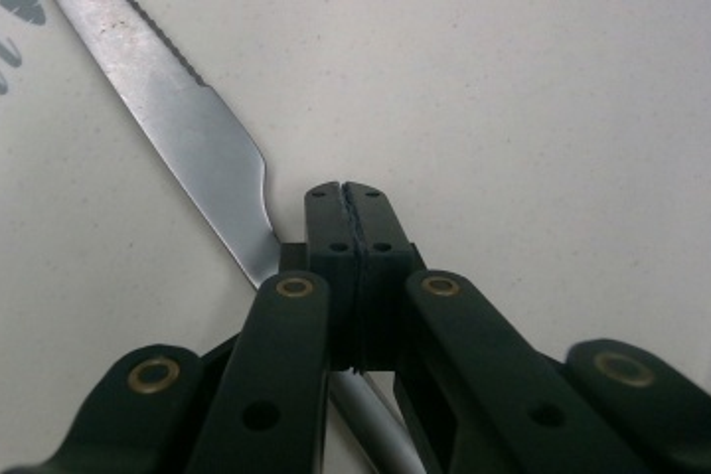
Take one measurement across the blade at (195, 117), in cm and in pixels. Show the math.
True span ≈ 2.1 cm
Edge pixels: (155, 146), (221, 99)
Span in pixels = √((221 - 155)² + (146 - 99)²) = 81 px
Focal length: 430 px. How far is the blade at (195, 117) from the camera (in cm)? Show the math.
Depth = focal length × true span / span in pixels = 430 × 2.1 / 81 = 11.1 cm
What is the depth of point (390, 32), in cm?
11.8
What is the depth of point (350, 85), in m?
0.115
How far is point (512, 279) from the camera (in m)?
0.115
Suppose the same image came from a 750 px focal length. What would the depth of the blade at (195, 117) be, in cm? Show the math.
Depth = focal length × true span / span in pixels = 750 × 2.1 / 81 = 19.4 cm
